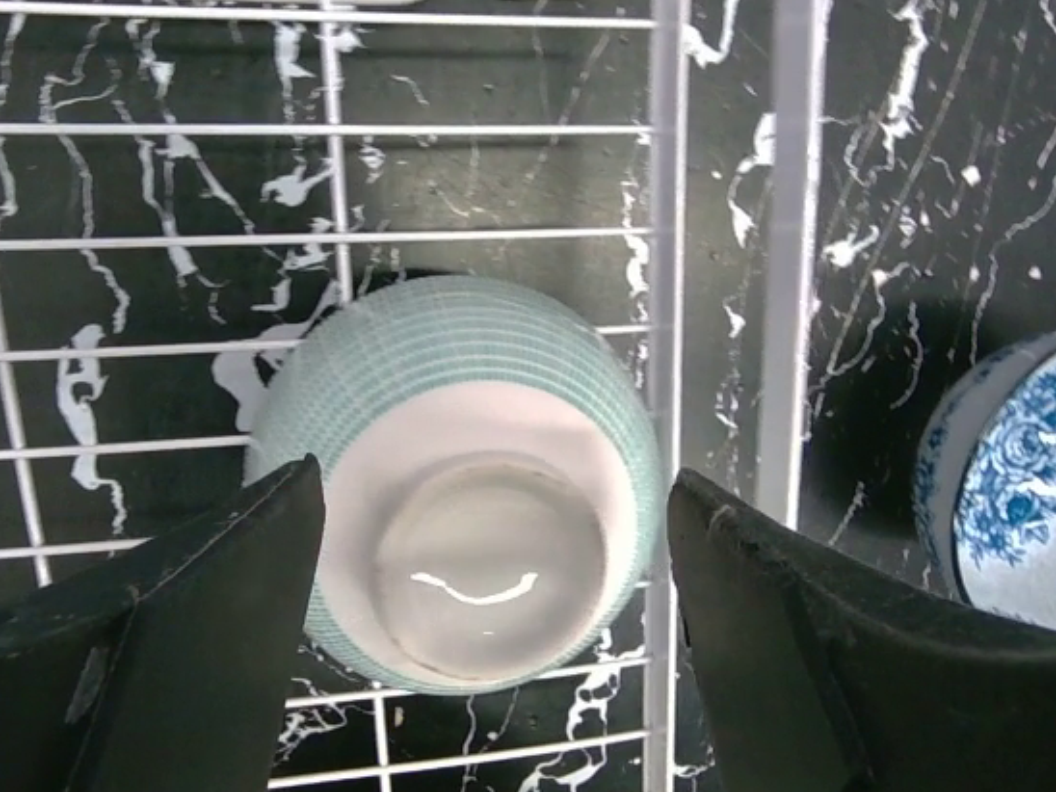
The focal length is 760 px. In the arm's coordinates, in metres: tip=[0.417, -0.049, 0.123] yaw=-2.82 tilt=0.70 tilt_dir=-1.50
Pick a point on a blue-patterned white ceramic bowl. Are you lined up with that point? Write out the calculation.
Blue-patterned white ceramic bowl: at (1022, 484)
Where the gripper would land if it went straight down: (490, 476)
Offset right in the image ≈ 0.224 m
Offset up in the image ≈ -0.046 m
Image right, in the arm's axes = (cos(yaw), sin(yaw)) = (cos(-2.82), sin(-2.82)) = (-0.949, -0.316)
Image up, in the arm's axes = (-sin(yaw), cos(yaw)) = (0.316, -0.949)
Move = offset right · image right + offset up · image up = 0.224 · (-0.949, -0.316) + (-0.046) · (0.316, -0.949) = (-0.227, -0.027) m
Goal = tip + move = (0.417, -0.049) + (-0.227, -0.027) = (0.190, -0.076) m
Distance to move = √((-0.227)² + (-0.027)²) = 0.229 m
Lined up (within 0.02 m)? 0.229 ≥ 0.02, so no
